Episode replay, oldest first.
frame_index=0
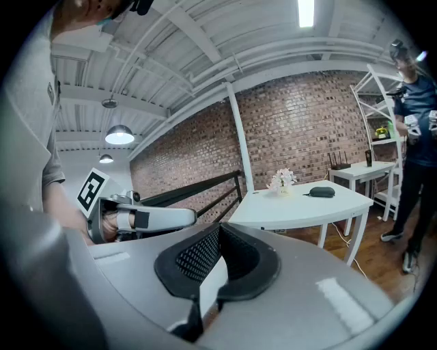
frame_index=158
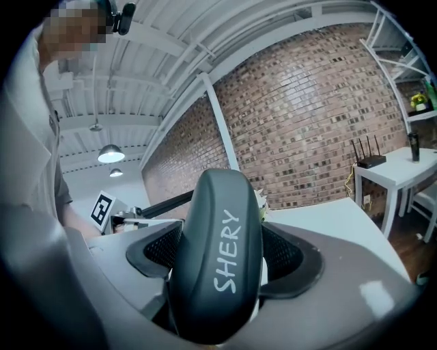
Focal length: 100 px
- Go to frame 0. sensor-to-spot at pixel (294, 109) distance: 1.20 m
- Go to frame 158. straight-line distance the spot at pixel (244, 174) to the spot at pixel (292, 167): 0.56 m
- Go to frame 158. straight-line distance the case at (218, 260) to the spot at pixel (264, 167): 1.18 m
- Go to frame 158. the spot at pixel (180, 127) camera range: 1.92 m
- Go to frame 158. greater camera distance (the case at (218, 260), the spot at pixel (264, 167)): the spot at pixel (264, 167)
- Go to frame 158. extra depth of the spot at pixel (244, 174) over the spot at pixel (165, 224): 1.20 m
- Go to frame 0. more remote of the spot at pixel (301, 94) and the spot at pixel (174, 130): the spot at pixel (174, 130)
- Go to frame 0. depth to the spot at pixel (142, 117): 2.32 m
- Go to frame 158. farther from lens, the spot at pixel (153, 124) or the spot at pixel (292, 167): the spot at pixel (153, 124)
